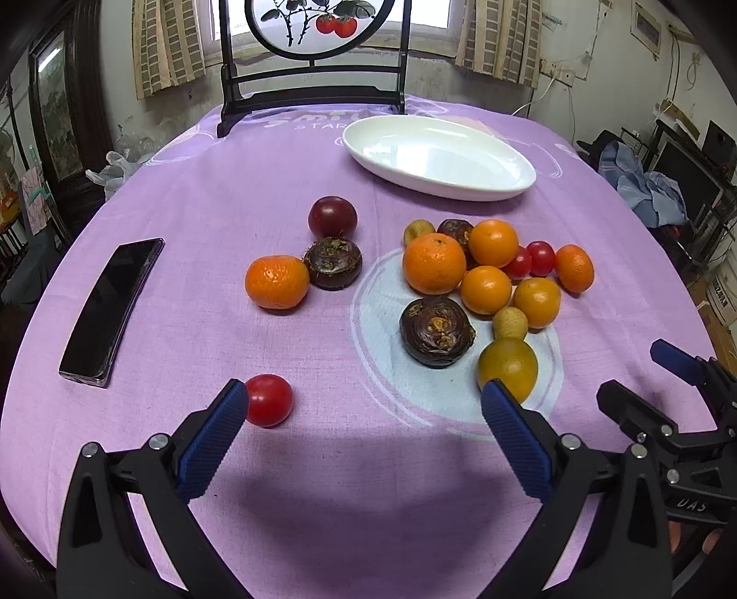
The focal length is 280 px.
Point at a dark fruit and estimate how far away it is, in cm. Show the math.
Location: (436, 331)
Edges: (418, 299), (453, 362)
Apparent span = sqrt((453 - 418)^2 + (362 - 299)^2) = 72 px
True span: about 4.4 cm
Distance = focal length * true span / apparent span = 280 * 4.4 / 72 = 17.1 cm
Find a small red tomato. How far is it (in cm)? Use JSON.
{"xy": [270, 394], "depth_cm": 13.2}
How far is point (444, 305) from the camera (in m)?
0.168
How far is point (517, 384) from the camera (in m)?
0.134
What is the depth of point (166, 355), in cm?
16.2
